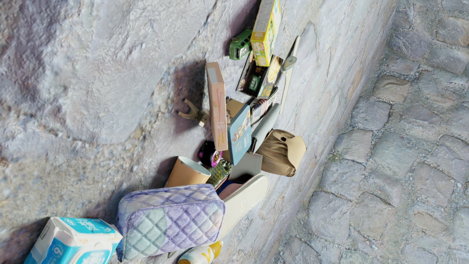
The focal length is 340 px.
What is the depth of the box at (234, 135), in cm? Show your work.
Edge pixels: (239, 101), (235, 165)
Real size ≈ 15.6 cm
Size in the image = sqrt((239 - 235)^2 + (165 - 101)^2) = 64 px
Distance = focal length * real size / size in the image = 340 * 15.6 / 64 = 82.9 cm
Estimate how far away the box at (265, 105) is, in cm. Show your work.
Edge pixels: (277, 86), (250, 117)
Real size ≈ 11.5 cm
Size in the image = sqrt((277 - 250)^2 + (117 - 86)^2) = 41 px
Distance = focal length * real size / size in the image = 340 * 11.5 / 41 = 95.4 cm
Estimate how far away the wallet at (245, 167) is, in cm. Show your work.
Edge pixels: (231, 168), (261, 168)
Real size ≈ 8.4 cm
Size in the image = 261 - 231 = 30 px
Distance = focal length * real size / size in the image = 340 * 8.4 / 30 = 95.2 cm
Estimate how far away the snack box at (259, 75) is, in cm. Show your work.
Edge pixels: (273, 54), (258, 98)
Real size ≈ 11.7 cm
Size in the image = sqrt((273 - 258)^2 + (98 - 54)^2) = 46 px
Distance = focal length * real size / size in the image = 340 * 11.7 / 46 = 86.5 cm
